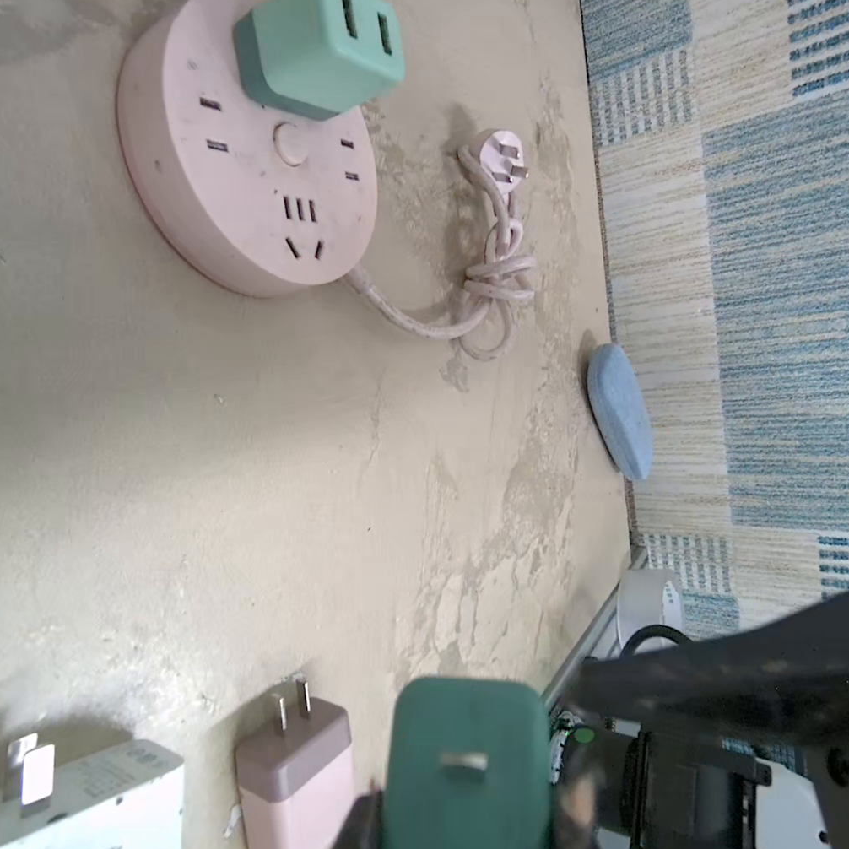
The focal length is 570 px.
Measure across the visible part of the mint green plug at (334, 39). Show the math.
Physical size ≈ 5.9 cm
Edge pixels: (248, 95), (389, 5)
Apparent size = √((389 − 248)² + (95 − 5)²) = 167 px
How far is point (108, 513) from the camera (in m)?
0.184
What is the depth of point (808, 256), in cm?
53.9
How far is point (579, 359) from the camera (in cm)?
52.0
